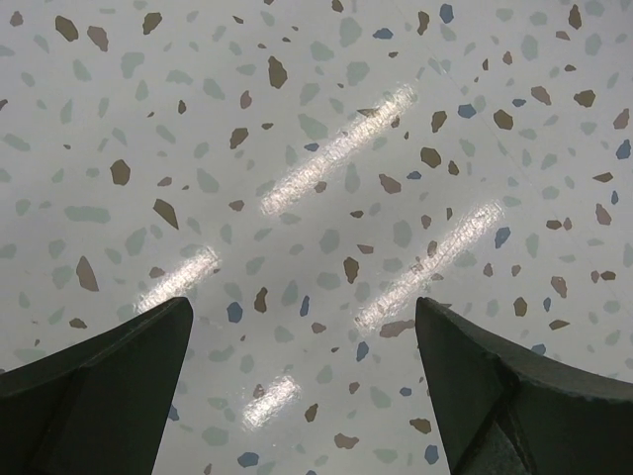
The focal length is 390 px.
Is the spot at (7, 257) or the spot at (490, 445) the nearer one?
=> the spot at (490, 445)
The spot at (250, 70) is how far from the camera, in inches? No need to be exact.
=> 12in
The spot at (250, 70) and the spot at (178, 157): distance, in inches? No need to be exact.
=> 3in
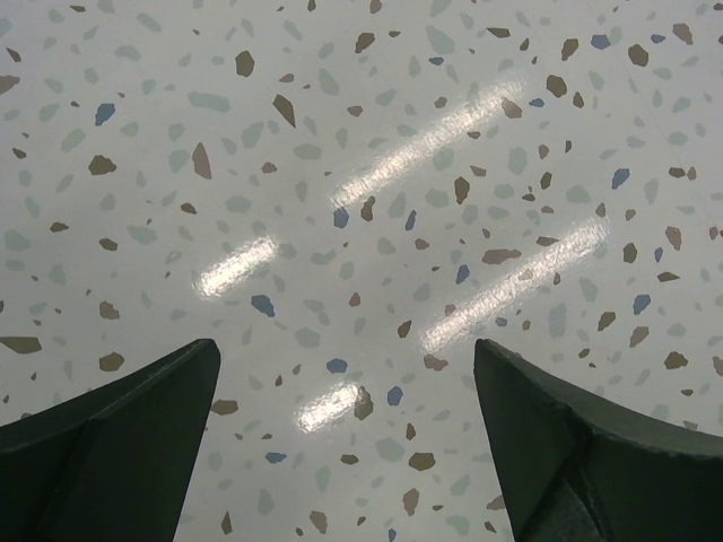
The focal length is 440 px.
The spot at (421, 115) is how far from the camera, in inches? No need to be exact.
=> 13in
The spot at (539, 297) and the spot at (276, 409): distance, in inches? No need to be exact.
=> 9in
